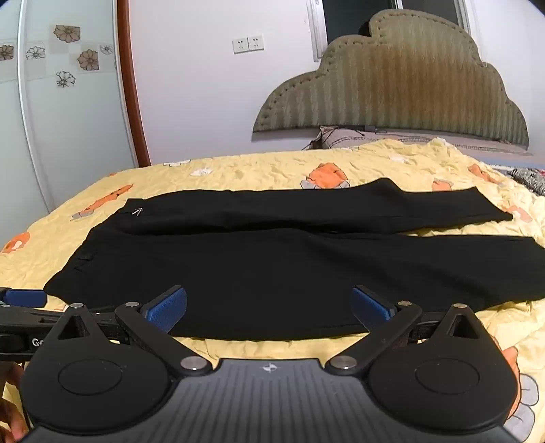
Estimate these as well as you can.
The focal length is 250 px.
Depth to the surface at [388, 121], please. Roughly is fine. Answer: 49 inches.
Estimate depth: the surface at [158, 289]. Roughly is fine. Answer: 9 inches.
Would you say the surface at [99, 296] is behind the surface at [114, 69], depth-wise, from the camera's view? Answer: No.
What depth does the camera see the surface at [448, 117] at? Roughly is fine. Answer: 46 inches.
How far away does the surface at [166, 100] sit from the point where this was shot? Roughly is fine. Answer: 50 inches.
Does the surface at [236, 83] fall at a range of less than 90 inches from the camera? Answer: Yes.
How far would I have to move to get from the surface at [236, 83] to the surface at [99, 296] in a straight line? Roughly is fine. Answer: 52 inches.
